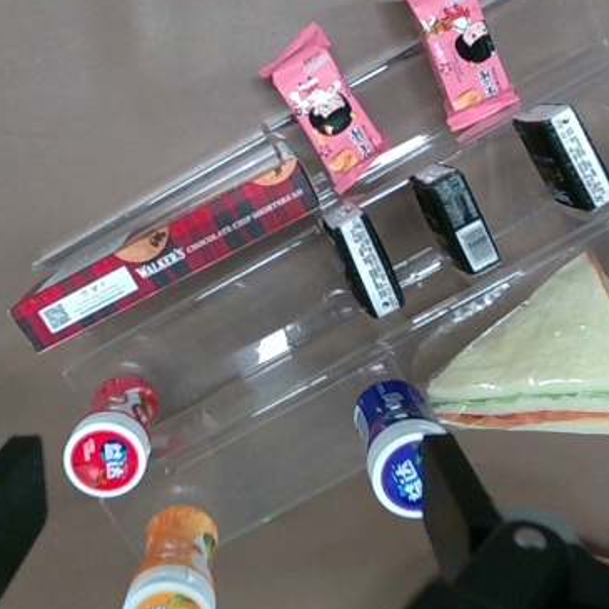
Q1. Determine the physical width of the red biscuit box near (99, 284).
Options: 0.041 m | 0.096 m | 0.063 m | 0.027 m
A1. 0.041 m

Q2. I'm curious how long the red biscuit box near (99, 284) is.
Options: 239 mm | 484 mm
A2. 239 mm

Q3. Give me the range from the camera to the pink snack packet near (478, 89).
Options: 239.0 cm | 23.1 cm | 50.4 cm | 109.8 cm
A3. 50.4 cm

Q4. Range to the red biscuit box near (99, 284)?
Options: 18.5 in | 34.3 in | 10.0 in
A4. 18.5 in

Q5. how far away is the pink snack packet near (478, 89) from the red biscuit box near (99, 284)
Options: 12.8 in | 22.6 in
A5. 12.8 in

